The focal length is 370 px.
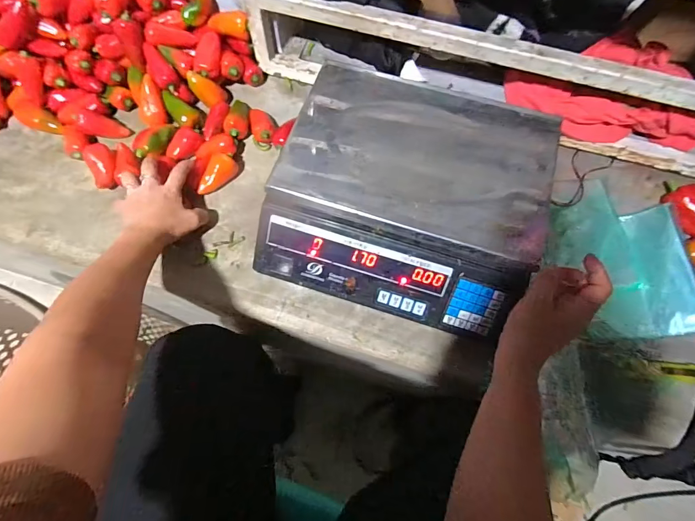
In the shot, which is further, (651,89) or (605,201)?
(605,201)

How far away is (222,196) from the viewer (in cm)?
56.4

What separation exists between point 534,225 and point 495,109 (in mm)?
168

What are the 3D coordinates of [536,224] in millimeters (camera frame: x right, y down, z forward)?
(219, -42, 432)

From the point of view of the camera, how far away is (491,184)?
451mm

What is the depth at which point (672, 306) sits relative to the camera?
0.48 metres

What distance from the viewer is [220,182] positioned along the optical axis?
0.56 metres

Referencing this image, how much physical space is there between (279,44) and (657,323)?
2.293ft

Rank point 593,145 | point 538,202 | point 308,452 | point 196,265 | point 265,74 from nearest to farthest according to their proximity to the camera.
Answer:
point 538,202 < point 196,265 < point 593,145 < point 265,74 < point 308,452

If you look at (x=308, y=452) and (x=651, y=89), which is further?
(x=308, y=452)

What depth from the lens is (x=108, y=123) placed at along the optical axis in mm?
588

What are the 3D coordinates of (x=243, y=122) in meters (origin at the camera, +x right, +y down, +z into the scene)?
(-0.163, -0.216, 0.584)

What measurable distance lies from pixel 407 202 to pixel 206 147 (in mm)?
335

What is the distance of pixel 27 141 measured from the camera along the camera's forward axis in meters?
0.59

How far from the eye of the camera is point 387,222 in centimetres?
43.9

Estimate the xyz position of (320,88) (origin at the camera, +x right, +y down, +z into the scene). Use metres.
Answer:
(-0.037, -0.232, 0.503)

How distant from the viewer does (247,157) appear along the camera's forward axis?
0.60 meters

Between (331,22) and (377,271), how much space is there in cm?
35.3

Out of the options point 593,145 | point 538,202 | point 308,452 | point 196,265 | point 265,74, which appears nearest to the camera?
point 538,202

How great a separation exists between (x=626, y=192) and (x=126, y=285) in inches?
26.88

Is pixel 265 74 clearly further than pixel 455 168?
Yes

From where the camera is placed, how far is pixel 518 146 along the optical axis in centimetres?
46.9

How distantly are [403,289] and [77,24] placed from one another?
0.62 meters
